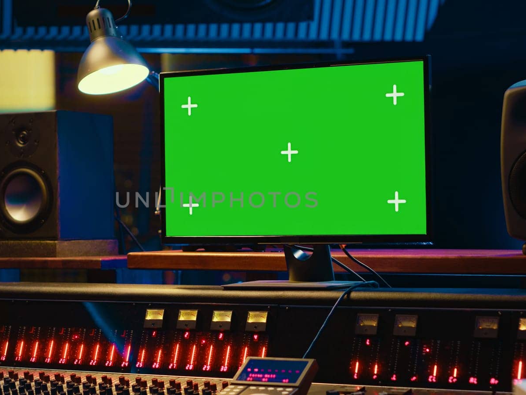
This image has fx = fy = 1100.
[INFO] viewer distance to the computer monitor (feet): 8
[INFO] the speaker woofer cone at (22, 199) depth estimate (feet): 10
[INFO] dist the monitor stand at (301, 272) to the speaker woofer cone at (22, 199) (feet): 3
[INFO] est. length of the computer monitor (feet): 2
[INFO] the monitor stand depth from viewpoint (feet): 8
